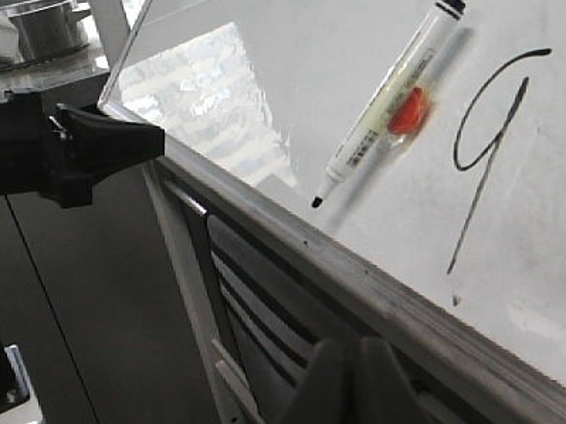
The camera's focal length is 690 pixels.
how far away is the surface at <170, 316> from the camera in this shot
roughly 126.9 centimetres
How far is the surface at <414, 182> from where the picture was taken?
roughly 36.4 centimetres
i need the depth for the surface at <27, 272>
roughly 115.3 centimetres
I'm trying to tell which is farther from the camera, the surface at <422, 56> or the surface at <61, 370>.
the surface at <61, 370>
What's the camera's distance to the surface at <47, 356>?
roughly 121.8 centimetres
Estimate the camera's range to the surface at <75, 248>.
roughly 116.7 centimetres
